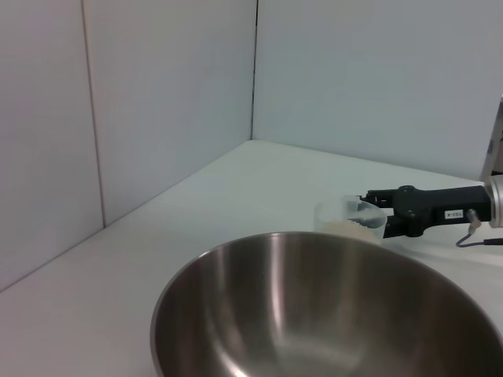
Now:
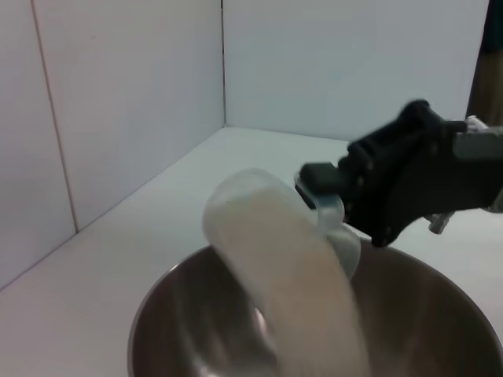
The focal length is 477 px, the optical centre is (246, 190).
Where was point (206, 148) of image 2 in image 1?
[232, 157]
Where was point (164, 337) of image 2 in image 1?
[187, 320]
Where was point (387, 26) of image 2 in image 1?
[416, 50]
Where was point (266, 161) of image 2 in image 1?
[289, 173]
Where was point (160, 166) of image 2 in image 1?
[187, 170]
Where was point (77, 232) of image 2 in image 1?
[104, 226]
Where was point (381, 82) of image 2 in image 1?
[407, 104]
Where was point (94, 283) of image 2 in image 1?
[120, 273]
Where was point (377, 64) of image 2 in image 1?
[404, 87]
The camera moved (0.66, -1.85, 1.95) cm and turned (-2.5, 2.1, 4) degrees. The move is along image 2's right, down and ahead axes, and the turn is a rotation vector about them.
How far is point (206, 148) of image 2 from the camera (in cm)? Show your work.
Same point in image 1: (232, 157)
Lens distortion: small
Without the rotation = (232, 157) rotated by (2.5, -2.1, -4) degrees = (211, 138)
Shift in y = 138 - 148 = -10 px
Pixels from centre = 138 - 190 = -52 px
Depth = (focal length · move down - pixels from centre · move ahead) / shift = (477 · (-1.85) - (-52) · 1.95) / (-10) = (-882.45 - (-101.4)) / (-10) = -781.05 / (-10) = 78.1 cm
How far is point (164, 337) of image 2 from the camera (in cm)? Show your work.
Same point in image 1: (187, 320)
Lens distortion: small
Without the rotation = (187, 320) rotated by (2.5, -2.1, -4) degrees = (178, 303)
Shift in y = 303 - 337 = -34 px
Pixels from centre = 303 - 190 = 113 px
Depth = (focal length · move down - pixels from centre · move ahead) / shift = (477 · (-1.85) - 113 · 1.95) / (-34) = (-882.45 - 220.35) / (-34) = -1102.8 / (-34) = 32.4 cm
